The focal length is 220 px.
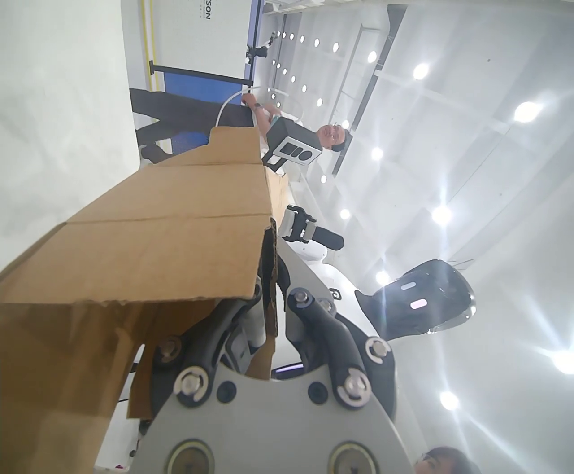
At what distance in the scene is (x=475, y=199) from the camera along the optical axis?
3.276 metres

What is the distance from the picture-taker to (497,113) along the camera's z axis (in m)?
2.708

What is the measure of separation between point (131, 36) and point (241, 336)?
9.496 ft

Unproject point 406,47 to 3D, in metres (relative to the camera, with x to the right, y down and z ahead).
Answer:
(2.277, -3.334, 3.434)

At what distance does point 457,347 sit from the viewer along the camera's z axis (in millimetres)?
3459

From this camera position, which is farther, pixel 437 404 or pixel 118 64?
pixel 437 404

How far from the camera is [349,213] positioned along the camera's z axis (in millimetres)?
5055

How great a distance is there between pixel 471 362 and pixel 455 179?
3000 mm

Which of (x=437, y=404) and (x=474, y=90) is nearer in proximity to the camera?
(x=474, y=90)

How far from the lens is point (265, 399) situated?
56 millimetres

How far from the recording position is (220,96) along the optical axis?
2.680 metres

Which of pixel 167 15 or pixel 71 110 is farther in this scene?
pixel 167 15

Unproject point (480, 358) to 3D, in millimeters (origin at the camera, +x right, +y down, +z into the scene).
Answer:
(3258, 1854, 3133)

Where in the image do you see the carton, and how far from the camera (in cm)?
(157,234), 8.2 cm

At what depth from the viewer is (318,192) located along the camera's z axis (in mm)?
5857

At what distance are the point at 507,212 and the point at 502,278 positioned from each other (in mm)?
996

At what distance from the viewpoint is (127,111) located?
1.760ft

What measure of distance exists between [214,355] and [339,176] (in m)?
5.642
